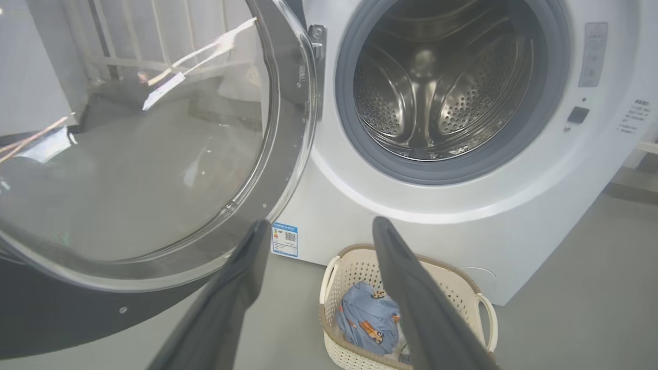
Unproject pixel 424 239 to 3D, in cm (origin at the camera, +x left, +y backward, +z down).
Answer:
(-18.8, -51.8, 10.9)

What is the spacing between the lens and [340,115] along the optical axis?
0.43 metres

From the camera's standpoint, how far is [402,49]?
1.966ft

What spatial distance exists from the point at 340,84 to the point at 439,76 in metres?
0.36

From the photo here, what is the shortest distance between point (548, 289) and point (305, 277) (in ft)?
2.00

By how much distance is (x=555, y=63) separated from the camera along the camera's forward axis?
32.3cm

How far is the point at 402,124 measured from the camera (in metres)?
0.71

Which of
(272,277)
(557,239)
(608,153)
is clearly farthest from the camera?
(272,277)

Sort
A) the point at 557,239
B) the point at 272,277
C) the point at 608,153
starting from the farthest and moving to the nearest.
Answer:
the point at 272,277 > the point at 557,239 > the point at 608,153

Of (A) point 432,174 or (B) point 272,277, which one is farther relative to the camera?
(B) point 272,277

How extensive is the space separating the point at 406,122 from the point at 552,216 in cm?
39.4

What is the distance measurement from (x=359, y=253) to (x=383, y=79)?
0.43 metres

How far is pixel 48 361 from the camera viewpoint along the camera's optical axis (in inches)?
16.52

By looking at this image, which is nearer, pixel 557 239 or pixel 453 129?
pixel 557 239

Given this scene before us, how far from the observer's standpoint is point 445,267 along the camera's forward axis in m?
0.52

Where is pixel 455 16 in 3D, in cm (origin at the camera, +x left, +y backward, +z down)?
(-26.9, -53.5, -35.7)

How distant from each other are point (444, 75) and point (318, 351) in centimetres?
66.7

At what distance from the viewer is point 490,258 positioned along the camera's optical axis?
1.670 feet

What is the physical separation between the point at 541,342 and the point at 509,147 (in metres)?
0.44

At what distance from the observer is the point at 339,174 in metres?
0.49

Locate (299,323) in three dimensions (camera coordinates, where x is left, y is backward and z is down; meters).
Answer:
(0.060, -0.532, 0.282)

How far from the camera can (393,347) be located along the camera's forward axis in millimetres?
461

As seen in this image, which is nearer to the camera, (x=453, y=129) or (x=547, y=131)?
(x=547, y=131)
